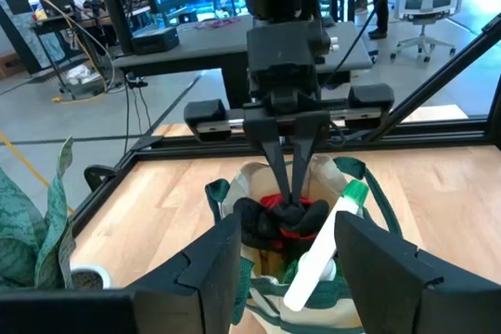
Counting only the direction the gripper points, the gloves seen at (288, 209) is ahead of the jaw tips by 13 cm.
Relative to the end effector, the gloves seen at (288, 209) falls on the right.
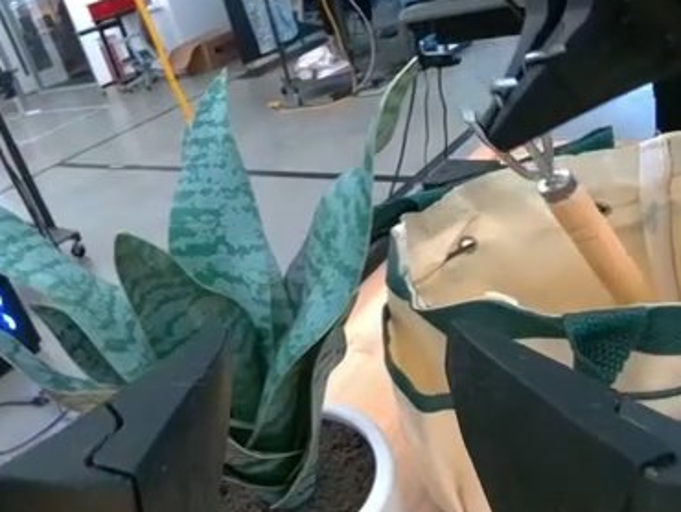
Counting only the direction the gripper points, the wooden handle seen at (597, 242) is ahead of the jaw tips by 16 cm.
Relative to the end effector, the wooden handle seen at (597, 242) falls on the right.
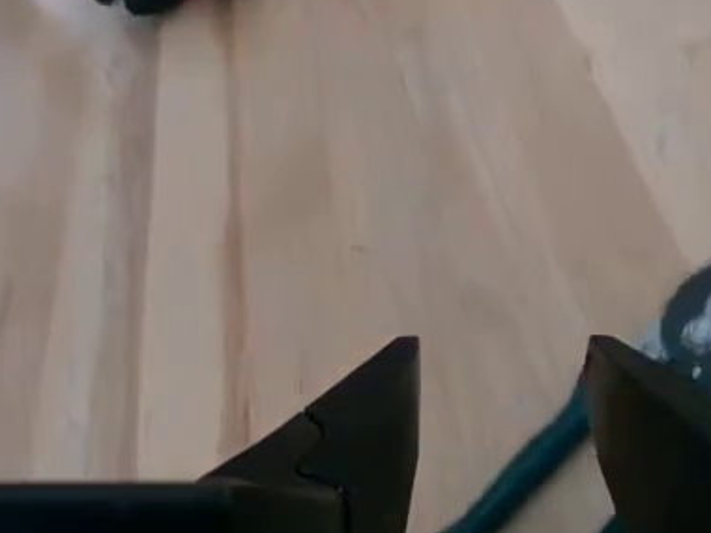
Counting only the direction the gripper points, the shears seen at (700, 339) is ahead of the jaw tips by 10 cm.
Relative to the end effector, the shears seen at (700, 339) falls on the right.
